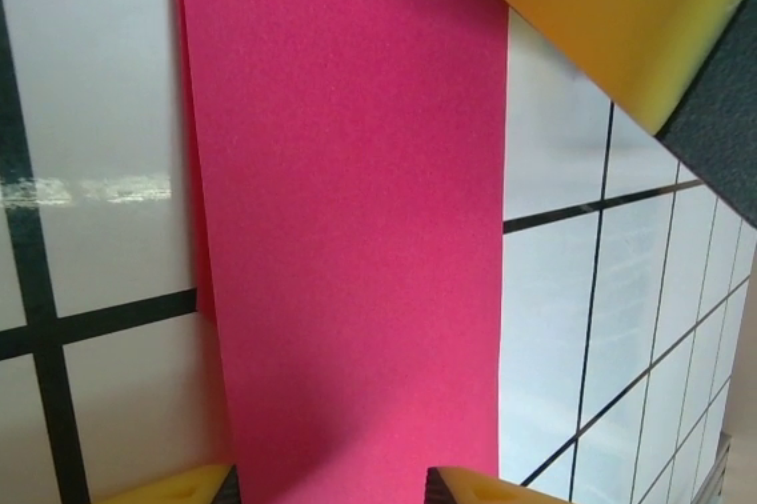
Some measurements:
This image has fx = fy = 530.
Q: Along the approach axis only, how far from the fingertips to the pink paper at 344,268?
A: 3.0 cm.
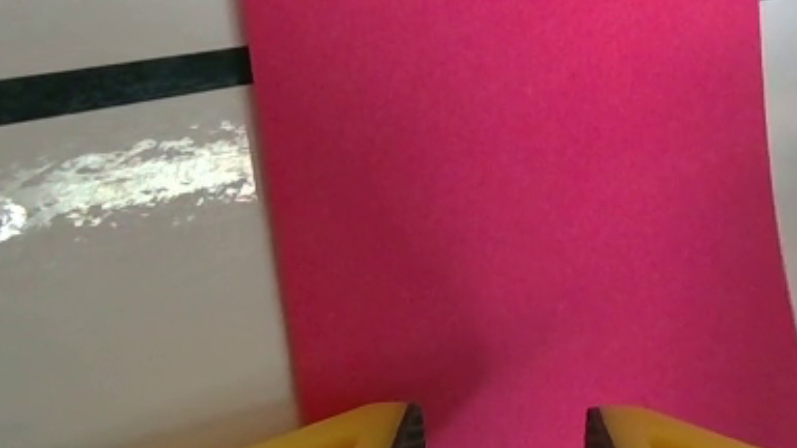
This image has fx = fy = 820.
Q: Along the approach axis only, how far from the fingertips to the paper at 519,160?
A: 2.9 cm.
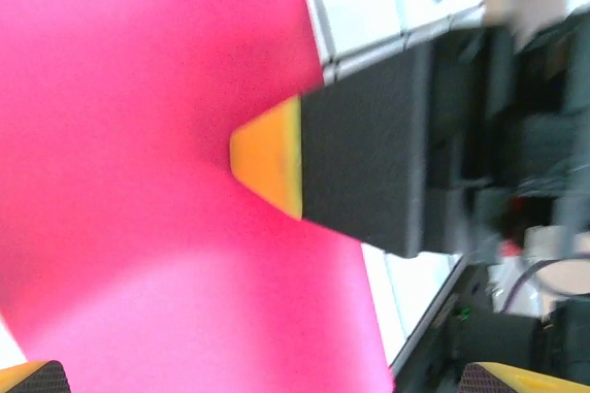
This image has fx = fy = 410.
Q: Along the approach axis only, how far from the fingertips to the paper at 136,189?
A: 7.0 cm.
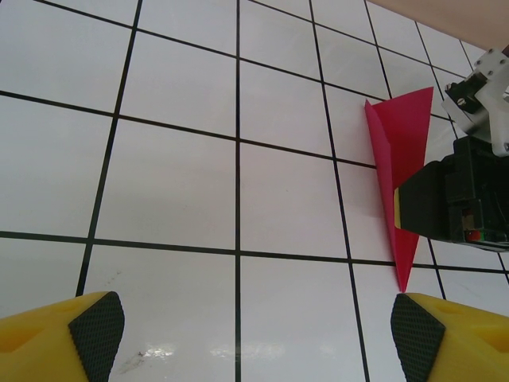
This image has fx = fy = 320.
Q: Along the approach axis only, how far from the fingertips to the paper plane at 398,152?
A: 22.6 cm.
